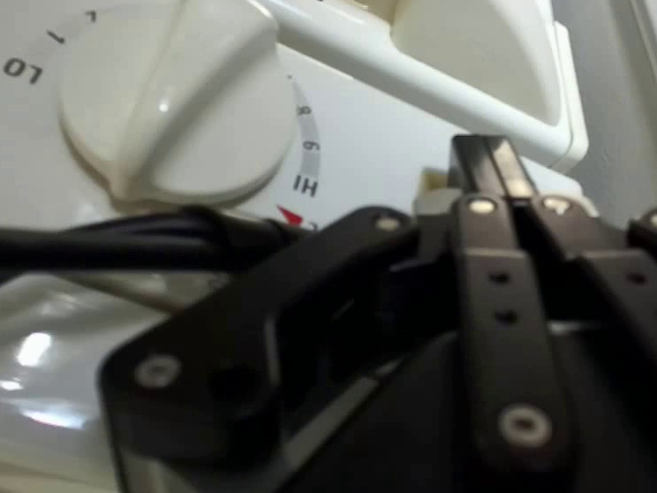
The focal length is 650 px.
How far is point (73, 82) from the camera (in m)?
0.137
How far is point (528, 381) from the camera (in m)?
0.074
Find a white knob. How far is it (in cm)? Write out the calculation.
Position in the image: (176, 87)
Edge pixels: (72, 144), (279, 64)
Size in pixels = sqrt((279 - 72)^2 + (144 - 64)^2) = 222 px
Physical size: about 5.1 cm
Distance from the camera = focal length * physical size / size in pixels = 650 * 5.1 / 222 = 14.9 cm
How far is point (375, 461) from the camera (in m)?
0.072
